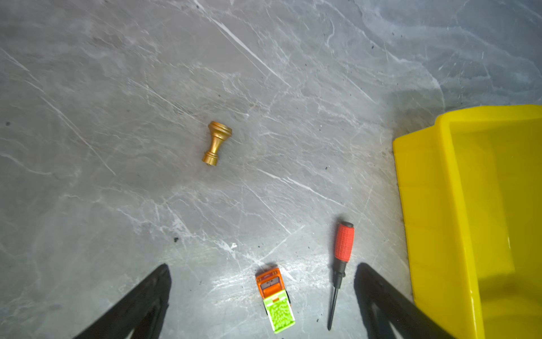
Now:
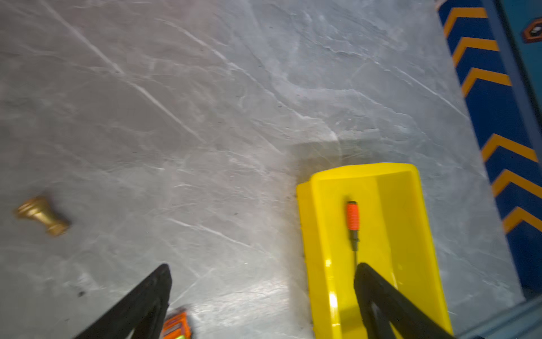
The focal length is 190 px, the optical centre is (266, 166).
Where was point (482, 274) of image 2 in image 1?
out of view
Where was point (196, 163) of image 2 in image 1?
[282, 109]
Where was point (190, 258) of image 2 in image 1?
[280, 212]
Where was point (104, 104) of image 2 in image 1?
[187, 43]
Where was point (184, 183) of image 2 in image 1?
[270, 131]
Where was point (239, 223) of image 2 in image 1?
[330, 179]
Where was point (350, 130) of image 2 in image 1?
[455, 77]
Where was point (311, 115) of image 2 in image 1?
[408, 58]
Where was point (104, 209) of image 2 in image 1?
[192, 154]
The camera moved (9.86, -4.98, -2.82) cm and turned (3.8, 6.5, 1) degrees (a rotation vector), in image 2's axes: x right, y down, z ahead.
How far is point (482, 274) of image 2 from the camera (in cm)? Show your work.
Same point in image 1: out of view, so can't triangulate
Estimated depth ≈ 38.7 cm
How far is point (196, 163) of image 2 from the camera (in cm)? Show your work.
Same point in image 1: (282, 109)
Lens distortion: small
Corrected for the turn = (282, 109) rotated by (-3.8, -6.5, -1) degrees = (259, 123)
Parallax in x = 259 - 196 = 63 px
Pixels from centre = 259 - 266 = -7 px
Depth = (focal length × move right - pixels from centre × move ahead) / parallax = (190 × 9.86 - (-7) × (-2.82)) / 63 = (1873.4 - 19.74) / 63 = 1853.66 / 63 = 29.4 cm
